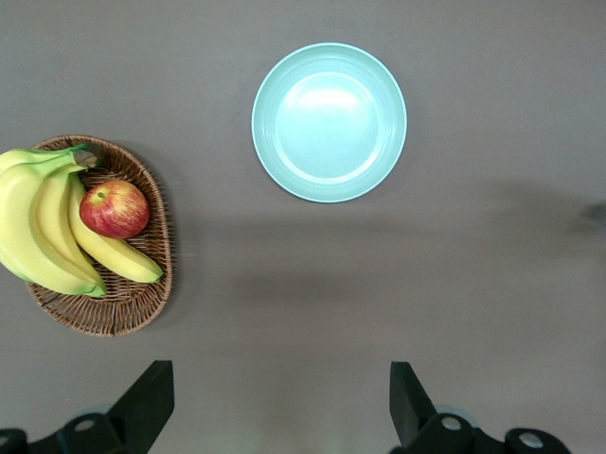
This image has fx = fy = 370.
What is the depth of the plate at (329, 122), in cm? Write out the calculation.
Real span ≈ 19.9 cm
Edges: (329, 43), (329, 201)
Apparent span = 201 - 43 = 158 px
Depth = focal length × real span / apparent span = 370 × 19.9 / 158 = 46.6 cm
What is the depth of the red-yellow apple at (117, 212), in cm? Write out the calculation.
Real span ≈ 7.5 cm
Edges: (93, 188), (138, 232)
Apparent span = √((138 - 93)² + (232 - 188)²) = 63 px
Depth = focal length × real span / apparent span = 370 × 7.5 / 63 = 44.0 cm
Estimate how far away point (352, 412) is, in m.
0.588
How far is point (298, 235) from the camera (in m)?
0.523
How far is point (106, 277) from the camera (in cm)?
52.5
